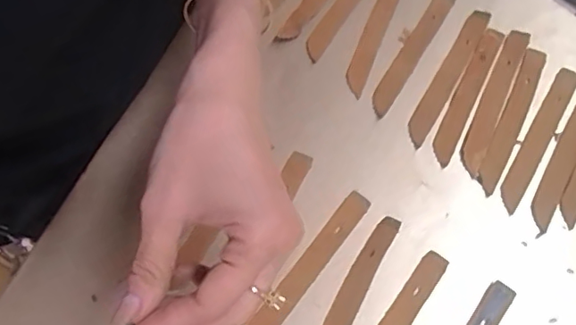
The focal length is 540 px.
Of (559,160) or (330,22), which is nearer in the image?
(559,160)

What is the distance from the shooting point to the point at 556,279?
35.2cm

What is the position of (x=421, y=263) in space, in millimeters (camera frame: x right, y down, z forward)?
(91, 69, 363)

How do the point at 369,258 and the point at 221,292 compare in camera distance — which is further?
the point at 369,258

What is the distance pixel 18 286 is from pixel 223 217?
0.676ft

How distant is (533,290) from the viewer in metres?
0.35

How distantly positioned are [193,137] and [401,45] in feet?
0.77

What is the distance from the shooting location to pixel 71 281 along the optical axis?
1.221 feet

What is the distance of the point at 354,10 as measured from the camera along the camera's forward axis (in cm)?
43.3

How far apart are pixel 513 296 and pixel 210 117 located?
236 millimetres

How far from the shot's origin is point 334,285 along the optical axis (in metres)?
0.37

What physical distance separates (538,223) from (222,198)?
0.24m

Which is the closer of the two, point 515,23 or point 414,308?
point 414,308

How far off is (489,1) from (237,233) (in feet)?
1.03

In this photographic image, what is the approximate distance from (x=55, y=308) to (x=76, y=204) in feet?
0.24

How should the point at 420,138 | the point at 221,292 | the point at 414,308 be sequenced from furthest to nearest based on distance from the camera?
the point at 420,138, the point at 414,308, the point at 221,292

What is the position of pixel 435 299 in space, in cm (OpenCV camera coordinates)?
(9.9, 9.2, 35.5)

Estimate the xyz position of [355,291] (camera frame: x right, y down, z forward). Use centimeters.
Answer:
(4.6, 8.7, 36.2)

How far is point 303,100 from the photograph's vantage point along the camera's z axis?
1.346ft

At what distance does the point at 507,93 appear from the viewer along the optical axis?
15.65 inches

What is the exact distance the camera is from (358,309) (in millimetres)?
357

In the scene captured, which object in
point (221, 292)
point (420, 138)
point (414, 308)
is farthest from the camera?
point (420, 138)

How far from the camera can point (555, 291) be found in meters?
0.35
